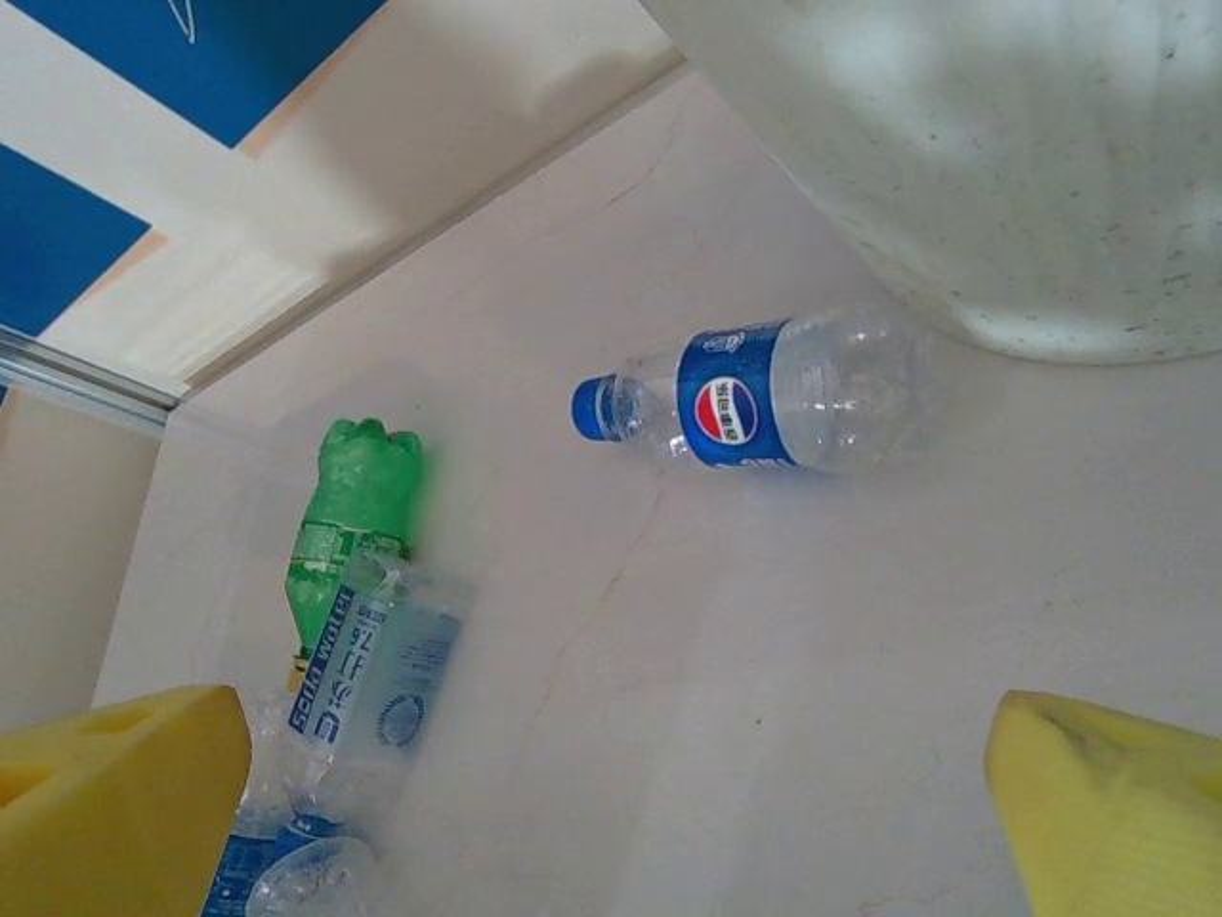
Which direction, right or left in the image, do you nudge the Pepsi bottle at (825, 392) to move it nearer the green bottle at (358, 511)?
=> left
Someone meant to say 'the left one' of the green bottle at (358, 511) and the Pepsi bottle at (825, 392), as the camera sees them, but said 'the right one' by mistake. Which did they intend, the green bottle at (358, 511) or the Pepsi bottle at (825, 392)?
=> the green bottle
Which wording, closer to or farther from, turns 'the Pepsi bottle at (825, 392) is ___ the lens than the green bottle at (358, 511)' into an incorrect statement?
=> farther from
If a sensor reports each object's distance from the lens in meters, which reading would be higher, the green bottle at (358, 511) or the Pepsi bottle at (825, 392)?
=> the green bottle
